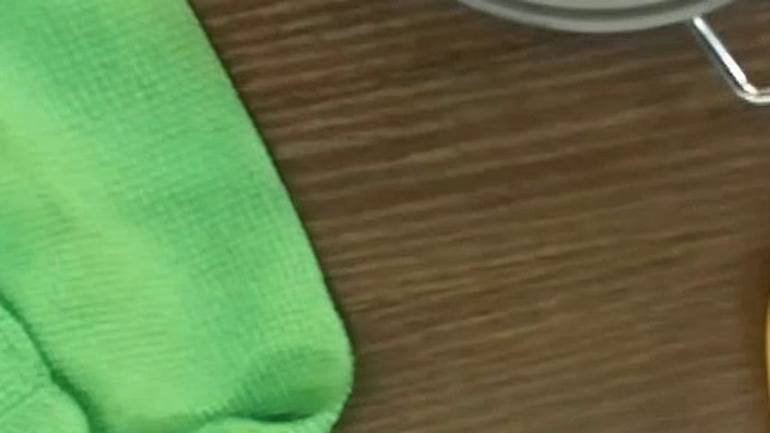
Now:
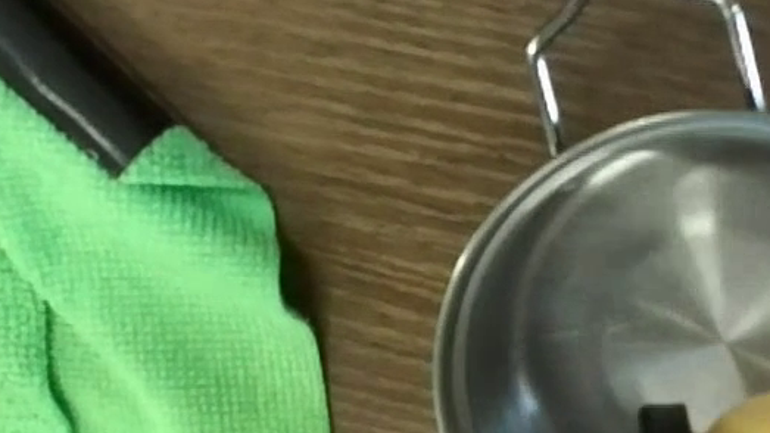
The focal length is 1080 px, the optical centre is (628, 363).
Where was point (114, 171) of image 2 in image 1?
out of view
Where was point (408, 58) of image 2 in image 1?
out of view
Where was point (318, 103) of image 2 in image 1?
out of view
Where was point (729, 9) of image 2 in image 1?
out of view
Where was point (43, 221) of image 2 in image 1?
out of view
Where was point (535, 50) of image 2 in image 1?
out of view
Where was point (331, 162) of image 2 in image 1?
out of view
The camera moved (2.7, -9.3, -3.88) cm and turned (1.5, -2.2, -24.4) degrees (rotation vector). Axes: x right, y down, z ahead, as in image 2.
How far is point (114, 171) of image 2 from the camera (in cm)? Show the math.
Same point in image 1: out of view, so can't triangulate
Depth by eye ≈ 20.8 cm
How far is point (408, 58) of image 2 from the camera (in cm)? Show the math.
Same point in image 1: out of view, so can't triangulate
Depth by eye ≈ 20.9 cm
